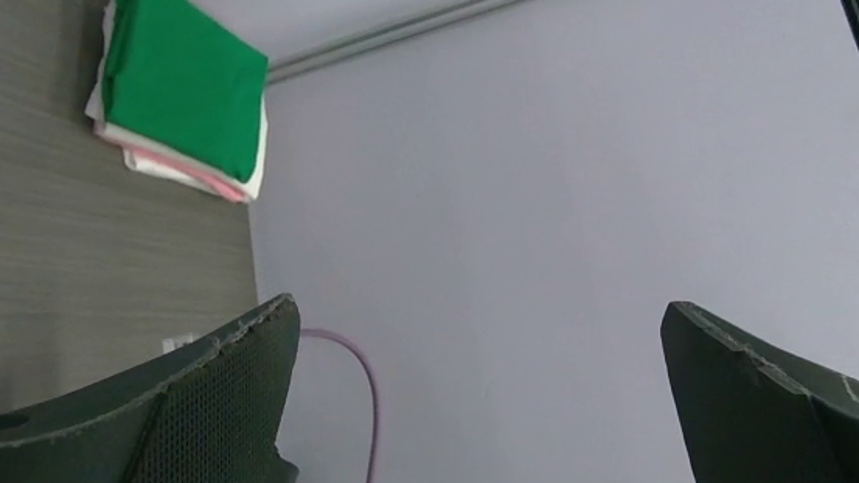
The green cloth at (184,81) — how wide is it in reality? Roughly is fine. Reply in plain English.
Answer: 21 cm wide.
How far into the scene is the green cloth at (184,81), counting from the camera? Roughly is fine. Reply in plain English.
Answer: It's 76 cm away.
